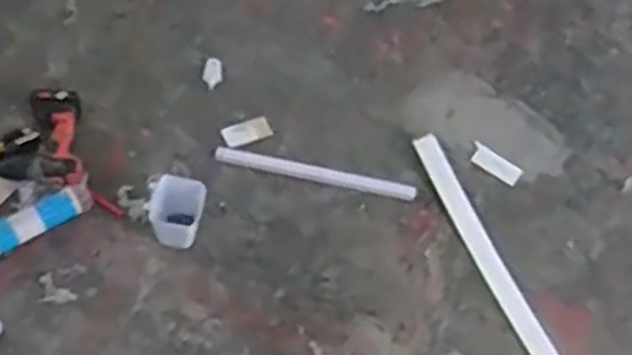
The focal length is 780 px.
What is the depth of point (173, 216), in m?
1.732
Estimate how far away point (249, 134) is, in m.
1.946
